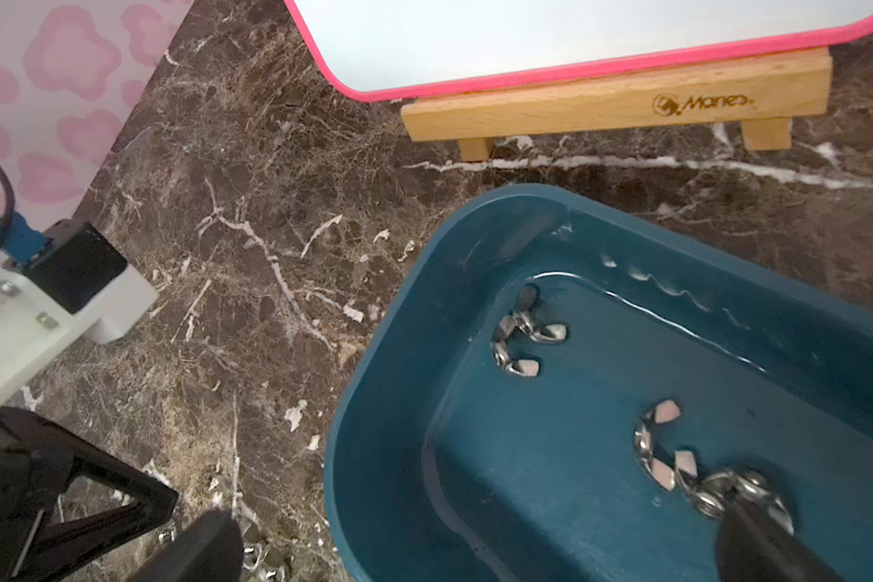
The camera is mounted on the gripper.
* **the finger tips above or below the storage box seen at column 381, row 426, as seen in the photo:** Below
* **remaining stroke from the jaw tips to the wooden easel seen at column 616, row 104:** 15.7 cm
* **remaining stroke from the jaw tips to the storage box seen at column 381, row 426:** 11.3 cm
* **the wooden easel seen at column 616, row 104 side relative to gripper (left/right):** Right
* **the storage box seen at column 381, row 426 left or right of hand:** Left
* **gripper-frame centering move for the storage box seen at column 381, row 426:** 4.3 cm left; 8.3 cm down
